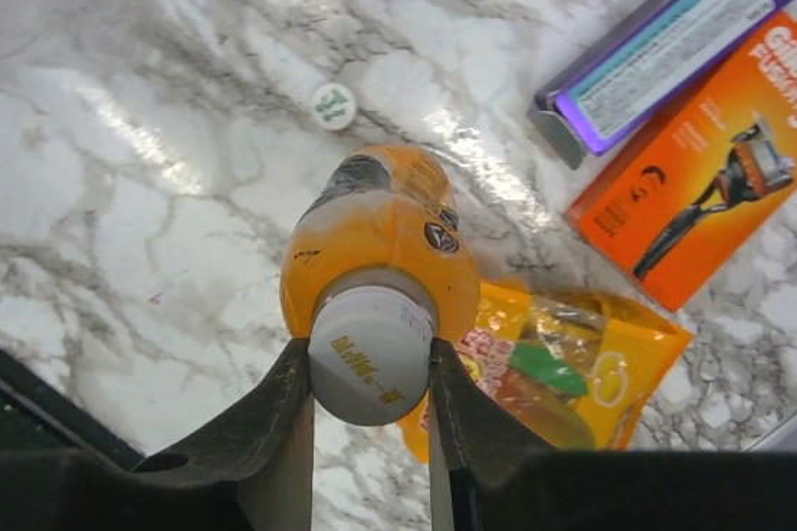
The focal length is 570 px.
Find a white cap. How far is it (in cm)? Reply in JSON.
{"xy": [371, 333], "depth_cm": 13.6}
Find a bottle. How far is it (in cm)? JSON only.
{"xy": [377, 272], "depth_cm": 15.5}
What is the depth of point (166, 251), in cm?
39.1
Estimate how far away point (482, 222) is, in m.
0.392
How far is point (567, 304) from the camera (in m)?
0.342
